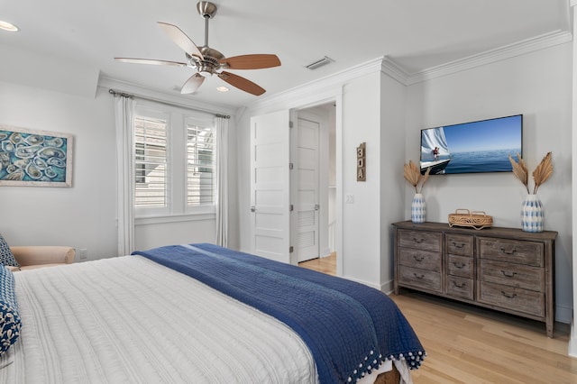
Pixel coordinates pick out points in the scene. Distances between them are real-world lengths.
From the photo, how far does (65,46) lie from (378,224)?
372 centimetres

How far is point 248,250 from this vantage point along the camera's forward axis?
16.2 feet

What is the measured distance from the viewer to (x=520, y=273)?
99.7 inches

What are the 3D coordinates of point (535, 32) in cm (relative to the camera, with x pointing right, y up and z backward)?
(227, 146, -270)

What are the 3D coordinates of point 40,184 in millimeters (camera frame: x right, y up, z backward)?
(-2785, 86, -3305)

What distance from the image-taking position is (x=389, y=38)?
9.20ft

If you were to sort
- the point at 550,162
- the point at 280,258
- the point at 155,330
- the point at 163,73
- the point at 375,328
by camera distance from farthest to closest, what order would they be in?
the point at 280,258
the point at 163,73
the point at 550,162
the point at 375,328
the point at 155,330

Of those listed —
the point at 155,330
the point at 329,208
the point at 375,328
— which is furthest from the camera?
the point at 329,208

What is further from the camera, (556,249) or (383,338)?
(556,249)

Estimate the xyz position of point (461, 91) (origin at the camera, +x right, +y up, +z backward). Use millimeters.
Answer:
(1944, 1132, -3318)

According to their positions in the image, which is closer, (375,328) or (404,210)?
(375,328)

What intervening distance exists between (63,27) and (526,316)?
4.70 meters

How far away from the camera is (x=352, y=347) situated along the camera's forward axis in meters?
1.21

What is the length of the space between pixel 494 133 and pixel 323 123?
2784 mm

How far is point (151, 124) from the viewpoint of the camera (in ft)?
13.7

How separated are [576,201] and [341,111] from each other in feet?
7.74

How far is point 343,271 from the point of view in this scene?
12.0ft

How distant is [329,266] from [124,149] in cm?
340

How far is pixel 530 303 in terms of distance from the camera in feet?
8.13

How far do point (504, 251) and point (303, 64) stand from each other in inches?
109

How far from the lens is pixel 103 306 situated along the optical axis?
1385 mm

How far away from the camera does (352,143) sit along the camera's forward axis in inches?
141

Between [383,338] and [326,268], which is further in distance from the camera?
[326,268]
